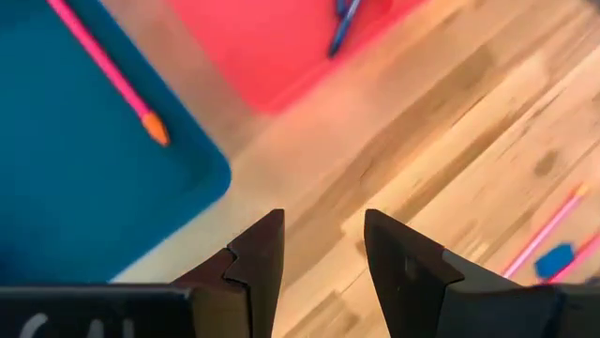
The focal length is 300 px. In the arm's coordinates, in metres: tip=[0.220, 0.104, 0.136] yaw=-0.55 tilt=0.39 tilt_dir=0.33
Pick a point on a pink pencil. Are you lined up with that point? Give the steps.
Pink pencil: at (153, 125)
Where the gripper would land: (269, 185)
Offset right in the picture ≈ -0.088 m
Offset up in the picture ≈ 0.048 m
Picture right, in the arm's axes = (cos(yaw), sin(yaw)) = (cos(-0.55), sin(-0.55)) = (0.853, -0.523)
Picture up, in the arm's axes = (-sin(yaw), cos(yaw)) = (0.523, 0.853)
Move = offset right · picture right + offset up · picture up = -0.088 · (0.853, -0.523) + 0.048 · (0.523, 0.853) = (-0.050, 0.087) m
Target = tip + move = (0.220, 0.104) + (-0.050, 0.087) = (0.170, 0.191) m
Length of the move = √((-0.050)² + 0.087²) = 0.100 m
Lined up (within 0.02 m)? 0.100 ≥ 0.02, so no
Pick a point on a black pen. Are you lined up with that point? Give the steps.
Black pen: at (344, 24)
Where the gripper would land: (269, 185)
Offset right in the picture ≈ 0.062 m
Offset up in the picture ≈ 0.134 m
Picture right, in the arm's axes = (cos(yaw), sin(yaw)) = (cos(-0.55), sin(-0.55)) = (0.853, -0.523)
Picture up, in the arm's axes = (-sin(yaw), cos(yaw)) = (0.523, 0.853)
Move = offset right · picture right + offset up · picture up = 0.062 · (0.853, -0.523) + 0.134 · (0.523, 0.853) = (0.123, 0.082) m
Target = tip + move = (0.220, 0.104) + (0.123, 0.082) = (0.343, 0.186) m
Length of the move = √(0.123² + 0.082²) = 0.148 m
Lined up (within 0.02 m)? 0.148 ≥ 0.02, so no
